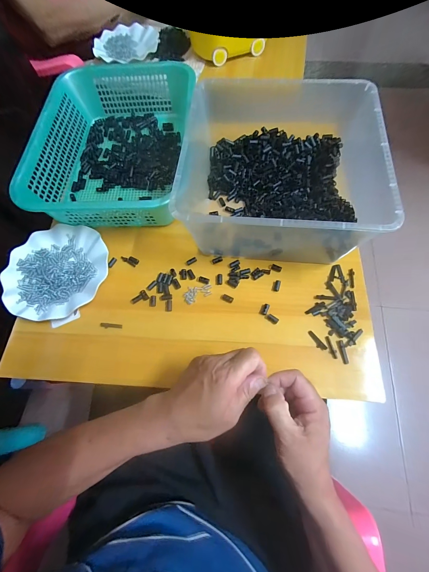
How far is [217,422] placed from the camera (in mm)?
262

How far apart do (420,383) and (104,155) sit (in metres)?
1.38

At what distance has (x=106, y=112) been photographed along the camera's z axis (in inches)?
24.24

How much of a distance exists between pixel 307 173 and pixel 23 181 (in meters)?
0.51

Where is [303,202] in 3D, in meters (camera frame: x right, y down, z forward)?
(0.155, -0.147, 0.447)

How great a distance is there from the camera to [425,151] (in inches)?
45.10

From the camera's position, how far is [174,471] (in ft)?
1.34

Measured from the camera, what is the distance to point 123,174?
0.54m

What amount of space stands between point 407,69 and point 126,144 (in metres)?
1.72

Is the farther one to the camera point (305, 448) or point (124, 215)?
point (124, 215)

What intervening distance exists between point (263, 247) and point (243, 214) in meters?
0.08

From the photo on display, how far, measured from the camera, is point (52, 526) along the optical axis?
0.39 meters

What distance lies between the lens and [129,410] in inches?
11.72

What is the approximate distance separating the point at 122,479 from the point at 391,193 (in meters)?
0.56

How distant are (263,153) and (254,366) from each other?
1.355 feet

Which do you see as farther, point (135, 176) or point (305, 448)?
point (135, 176)

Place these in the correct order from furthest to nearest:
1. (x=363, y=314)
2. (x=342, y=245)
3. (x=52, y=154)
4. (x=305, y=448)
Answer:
1. (x=52, y=154)
2. (x=342, y=245)
3. (x=363, y=314)
4. (x=305, y=448)

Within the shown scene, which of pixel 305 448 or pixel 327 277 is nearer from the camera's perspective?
pixel 305 448

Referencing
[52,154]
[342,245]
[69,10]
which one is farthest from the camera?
[69,10]

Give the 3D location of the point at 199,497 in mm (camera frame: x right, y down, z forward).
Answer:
(-23, 329, 396)

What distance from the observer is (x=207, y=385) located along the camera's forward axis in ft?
0.89

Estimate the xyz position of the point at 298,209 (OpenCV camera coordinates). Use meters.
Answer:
(0.146, -0.133, 0.441)

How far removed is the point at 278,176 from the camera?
0.50m
